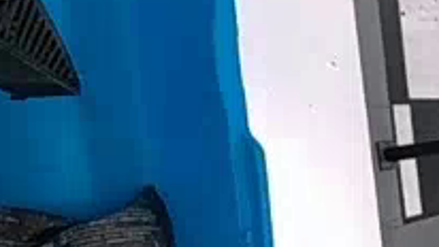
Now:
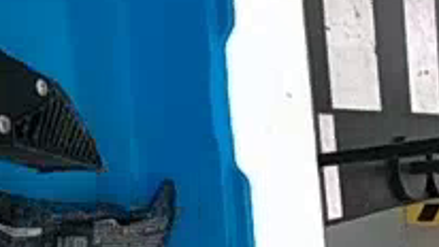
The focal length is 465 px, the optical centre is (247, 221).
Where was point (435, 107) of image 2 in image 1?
out of view
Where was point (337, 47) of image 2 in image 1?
[413, 33]
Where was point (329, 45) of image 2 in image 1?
[404, 32]
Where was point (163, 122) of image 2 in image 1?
[168, 88]
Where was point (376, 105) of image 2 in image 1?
out of view
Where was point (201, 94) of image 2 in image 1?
[205, 49]
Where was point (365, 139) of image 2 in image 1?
out of view
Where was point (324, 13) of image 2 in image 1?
out of view
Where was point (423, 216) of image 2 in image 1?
out of view
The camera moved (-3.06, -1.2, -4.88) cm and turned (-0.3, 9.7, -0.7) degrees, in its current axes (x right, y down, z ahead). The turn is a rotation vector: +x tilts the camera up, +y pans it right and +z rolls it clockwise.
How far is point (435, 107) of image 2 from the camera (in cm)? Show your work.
Same point in image 1: out of view, so can't triangulate
Depth ≈ 253.2 cm
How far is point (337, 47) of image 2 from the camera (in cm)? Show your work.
Same point in image 1: (413, 33)
Lens distortion: small
Without the rotation = (413, 33) rotated by (0.3, -9.7, 0.7) degrees = (331, 40)
Shift in y = 40 − 47 = -7 px, too small to triangulate
Depth ≈ 184.5 cm
